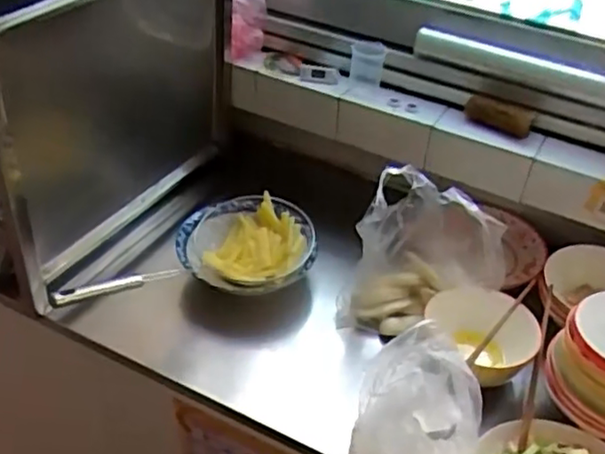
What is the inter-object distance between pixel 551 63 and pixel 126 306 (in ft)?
2.336

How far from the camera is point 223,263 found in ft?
3.135

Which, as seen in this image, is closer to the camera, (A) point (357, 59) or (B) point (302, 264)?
(B) point (302, 264)

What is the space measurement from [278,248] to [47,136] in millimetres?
488

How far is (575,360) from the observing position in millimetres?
772

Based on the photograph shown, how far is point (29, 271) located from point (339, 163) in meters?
0.565

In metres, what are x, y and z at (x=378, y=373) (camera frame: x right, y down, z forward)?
(0.080, 0.154, 0.688)

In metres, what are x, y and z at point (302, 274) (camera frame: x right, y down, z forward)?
(0.000, 0.067, 0.934)

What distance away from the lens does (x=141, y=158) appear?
4.056ft

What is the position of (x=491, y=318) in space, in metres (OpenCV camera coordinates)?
(0.266, 0.128, 0.918)

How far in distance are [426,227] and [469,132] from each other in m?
0.198

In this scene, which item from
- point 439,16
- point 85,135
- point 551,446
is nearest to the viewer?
point 551,446

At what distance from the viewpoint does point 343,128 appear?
3.580 ft

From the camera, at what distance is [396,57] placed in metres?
1.067

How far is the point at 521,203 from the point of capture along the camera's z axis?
1001 millimetres

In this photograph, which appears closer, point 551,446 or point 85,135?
point 551,446

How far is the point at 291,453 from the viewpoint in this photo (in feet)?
2.645

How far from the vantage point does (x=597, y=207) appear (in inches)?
37.13

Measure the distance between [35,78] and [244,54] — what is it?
33.3 cm

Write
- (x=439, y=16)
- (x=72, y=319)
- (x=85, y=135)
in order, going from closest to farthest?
(x=72, y=319) < (x=439, y=16) < (x=85, y=135)

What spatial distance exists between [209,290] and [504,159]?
47.4 centimetres

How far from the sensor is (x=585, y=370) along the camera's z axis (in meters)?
0.751

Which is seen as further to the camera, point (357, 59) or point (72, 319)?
point (357, 59)
